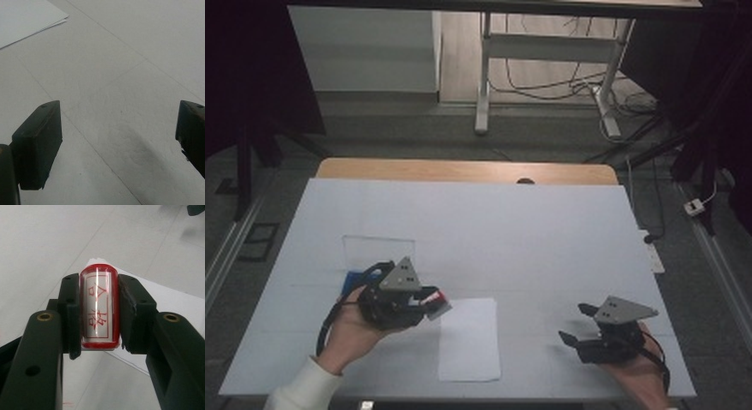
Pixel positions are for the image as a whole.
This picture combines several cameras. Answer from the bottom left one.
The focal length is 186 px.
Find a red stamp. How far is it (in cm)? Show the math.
Location: (99, 307)
Edges: (99, 264), (99, 349)
Size in the image = 349 - 264 = 85 px
True size ≈ 4.7 cm
Depth = focal length * true size / size in the image = 186 * 4.7 / 85 = 10.3 cm
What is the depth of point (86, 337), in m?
0.100
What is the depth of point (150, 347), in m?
0.083
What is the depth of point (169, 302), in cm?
22.1
